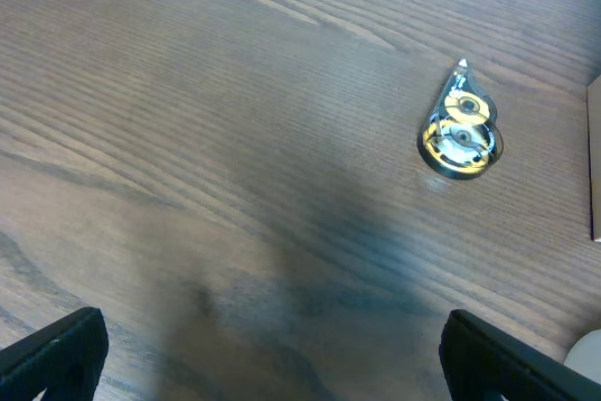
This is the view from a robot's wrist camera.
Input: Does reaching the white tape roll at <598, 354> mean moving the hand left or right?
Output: Right, as far as I can tell.
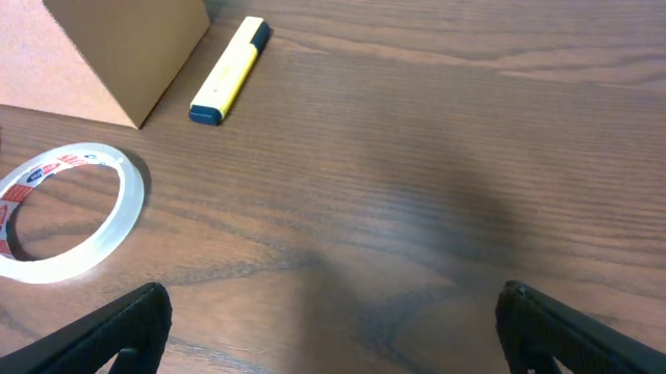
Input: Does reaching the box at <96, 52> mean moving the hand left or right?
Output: Left, as far as I can tell.
